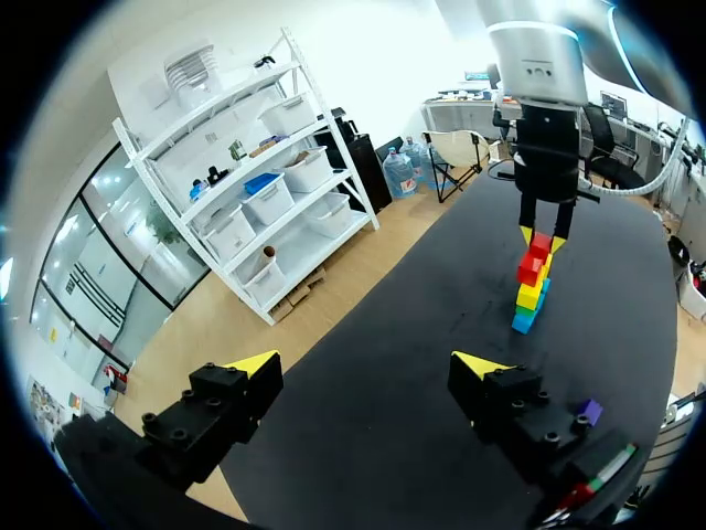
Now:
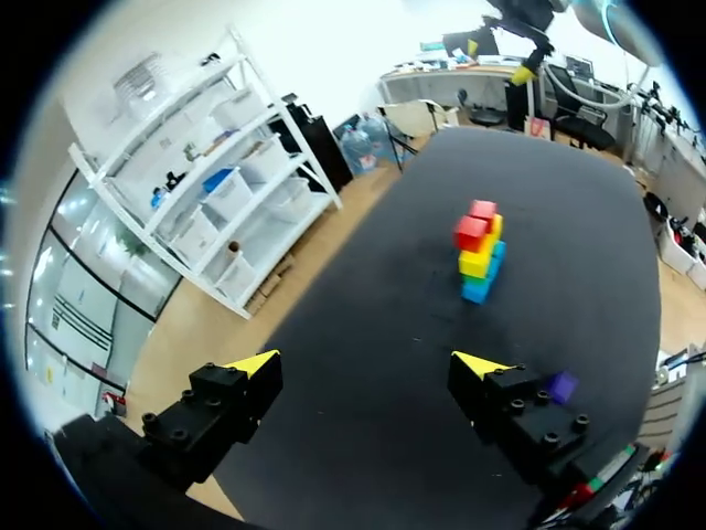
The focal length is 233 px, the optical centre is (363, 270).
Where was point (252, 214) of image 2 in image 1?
[290, 222]
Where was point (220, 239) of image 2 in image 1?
[255, 241]
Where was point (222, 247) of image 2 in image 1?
[256, 250]
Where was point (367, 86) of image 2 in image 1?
[412, 110]
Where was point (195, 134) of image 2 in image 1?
[243, 134]
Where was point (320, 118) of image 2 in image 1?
[365, 137]
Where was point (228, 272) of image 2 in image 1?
[260, 275]
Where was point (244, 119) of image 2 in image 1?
[293, 127]
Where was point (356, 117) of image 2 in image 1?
[400, 140]
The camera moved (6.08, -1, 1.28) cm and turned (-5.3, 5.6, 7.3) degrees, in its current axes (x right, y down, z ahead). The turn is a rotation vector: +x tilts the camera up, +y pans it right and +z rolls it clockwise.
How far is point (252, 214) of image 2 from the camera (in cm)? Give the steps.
In image 1: (290, 222)
Lens distortion: too large to triangulate
Depth by eye ≈ 170.3 cm
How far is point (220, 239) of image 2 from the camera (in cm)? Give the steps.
In image 1: (255, 241)
Lens distortion: too large to triangulate
Depth by eye ≈ 117.0 cm
